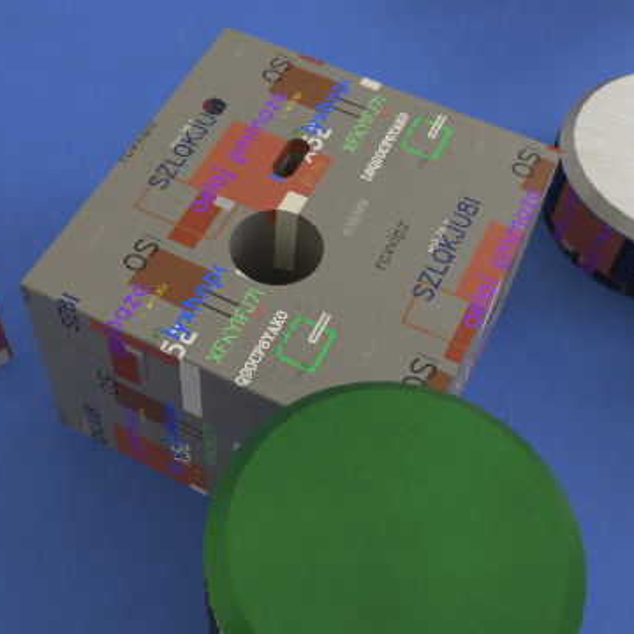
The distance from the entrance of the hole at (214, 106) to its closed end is 0.3 centimetres.
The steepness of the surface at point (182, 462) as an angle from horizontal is 90 degrees.
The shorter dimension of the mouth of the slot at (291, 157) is 0.7 centimetres.
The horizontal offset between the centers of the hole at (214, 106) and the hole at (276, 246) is 5.3 centimetres.
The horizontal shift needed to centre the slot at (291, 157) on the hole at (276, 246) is 3.1 centimetres.
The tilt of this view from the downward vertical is 34 degrees.
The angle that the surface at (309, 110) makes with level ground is 0 degrees.
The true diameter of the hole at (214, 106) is 0.7 centimetres.
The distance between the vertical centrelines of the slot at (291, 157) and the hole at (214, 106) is 2.9 centimetres.
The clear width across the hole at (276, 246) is 2.5 centimetres.
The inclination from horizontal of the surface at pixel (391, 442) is 0 degrees.
